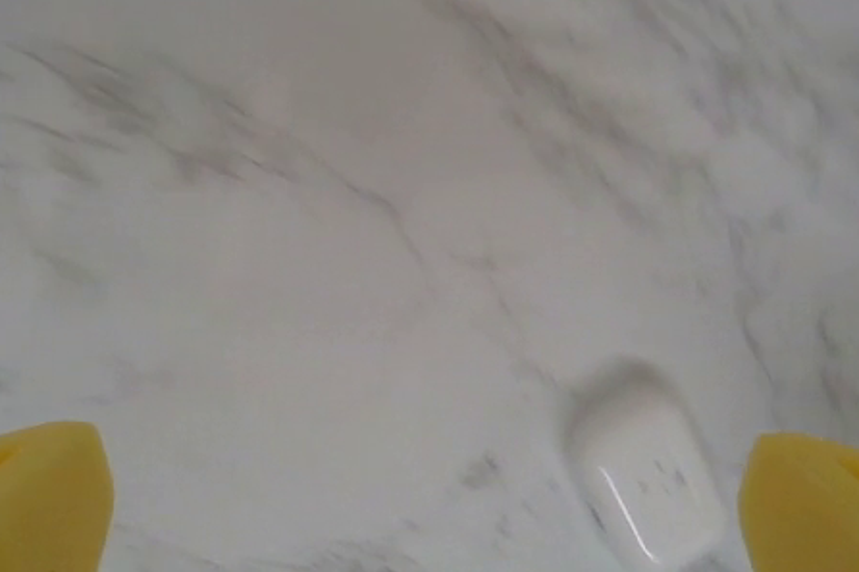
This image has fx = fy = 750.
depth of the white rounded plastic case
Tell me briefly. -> About 269 millimetres.
